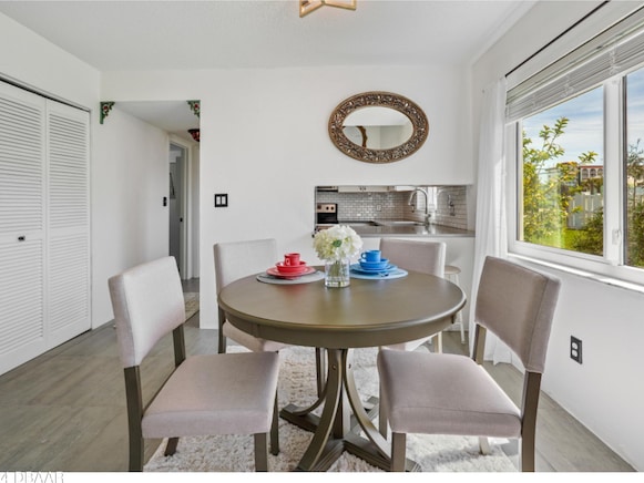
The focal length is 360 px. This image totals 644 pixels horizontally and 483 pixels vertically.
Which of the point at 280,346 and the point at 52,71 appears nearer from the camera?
the point at 280,346

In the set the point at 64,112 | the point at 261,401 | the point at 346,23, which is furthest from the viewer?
the point at 64,112

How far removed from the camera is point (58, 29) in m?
2.60

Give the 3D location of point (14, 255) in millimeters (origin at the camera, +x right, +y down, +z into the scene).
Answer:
(-2197, 99, 2565)

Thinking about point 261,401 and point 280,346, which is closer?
point 261,401

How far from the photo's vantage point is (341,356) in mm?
1540

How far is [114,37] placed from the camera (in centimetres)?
272

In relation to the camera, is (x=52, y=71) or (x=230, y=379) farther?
(x=52, y=71)

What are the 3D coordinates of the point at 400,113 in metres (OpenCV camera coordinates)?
(0.73, -1.18, 3.34)

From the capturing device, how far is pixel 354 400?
1.62m

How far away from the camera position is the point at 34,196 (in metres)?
2.73

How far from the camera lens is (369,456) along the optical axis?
1504 mm

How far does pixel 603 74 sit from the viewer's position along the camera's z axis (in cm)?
173

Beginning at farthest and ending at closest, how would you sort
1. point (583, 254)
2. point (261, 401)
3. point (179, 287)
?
1. point (583, 254)
2. point (179, 287)
3. point (261, 401)

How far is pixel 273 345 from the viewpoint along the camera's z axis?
69.6 inches

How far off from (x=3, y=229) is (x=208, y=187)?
1.50 meters

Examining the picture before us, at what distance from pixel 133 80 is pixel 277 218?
1.87 meters

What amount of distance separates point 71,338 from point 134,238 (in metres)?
1.27

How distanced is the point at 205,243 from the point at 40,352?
1503 mm

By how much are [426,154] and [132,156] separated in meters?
3.10

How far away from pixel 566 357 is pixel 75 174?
3.89m

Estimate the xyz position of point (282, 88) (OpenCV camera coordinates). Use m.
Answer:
(-0.37, -1.41, 3.32)

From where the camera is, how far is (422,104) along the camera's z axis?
10.9 feet
